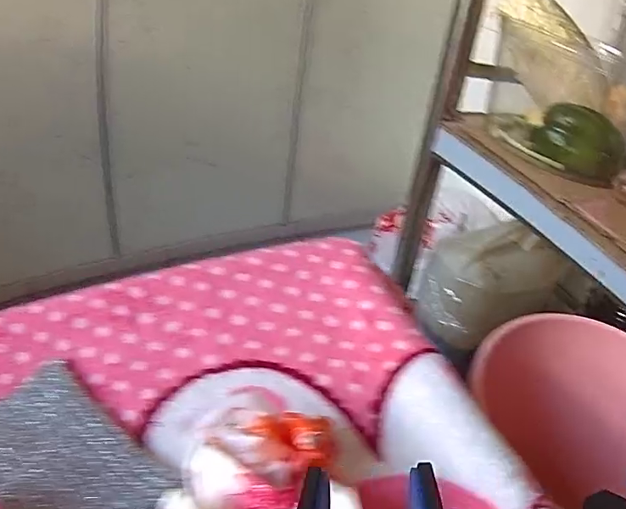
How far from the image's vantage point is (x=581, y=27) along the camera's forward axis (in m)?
0.822

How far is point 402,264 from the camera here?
764mm

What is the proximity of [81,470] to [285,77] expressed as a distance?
36.19 inches

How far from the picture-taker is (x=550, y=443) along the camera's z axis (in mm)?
477

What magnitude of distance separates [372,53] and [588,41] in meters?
0.590

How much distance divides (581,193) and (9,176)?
0.922m

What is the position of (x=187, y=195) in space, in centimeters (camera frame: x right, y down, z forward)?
(-26.1, -12.8, 107.7)

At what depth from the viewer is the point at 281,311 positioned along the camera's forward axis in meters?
0.339

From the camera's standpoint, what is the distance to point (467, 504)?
235 millimetres

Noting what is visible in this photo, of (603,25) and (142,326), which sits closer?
(142,326)

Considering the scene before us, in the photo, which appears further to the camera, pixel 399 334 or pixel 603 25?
pixel 603 25

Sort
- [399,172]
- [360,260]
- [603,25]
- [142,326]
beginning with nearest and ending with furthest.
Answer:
[142,326], [360,260], [603,25], [399,172]

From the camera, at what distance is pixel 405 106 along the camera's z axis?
3.883 feet

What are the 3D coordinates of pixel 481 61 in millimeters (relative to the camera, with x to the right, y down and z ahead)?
(207, -257, 623)

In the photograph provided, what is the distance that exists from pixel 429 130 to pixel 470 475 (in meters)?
0.498

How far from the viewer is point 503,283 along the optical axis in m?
0.640

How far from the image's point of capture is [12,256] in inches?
37.12

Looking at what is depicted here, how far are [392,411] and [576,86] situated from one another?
0.463 m

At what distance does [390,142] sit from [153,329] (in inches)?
39.68

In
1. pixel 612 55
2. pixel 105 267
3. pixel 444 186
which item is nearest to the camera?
pixel 612 55

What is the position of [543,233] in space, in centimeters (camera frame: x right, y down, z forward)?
(24.0, -2.8, 51.7)

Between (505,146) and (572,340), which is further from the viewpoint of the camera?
(505,146)

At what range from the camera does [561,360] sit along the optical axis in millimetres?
433
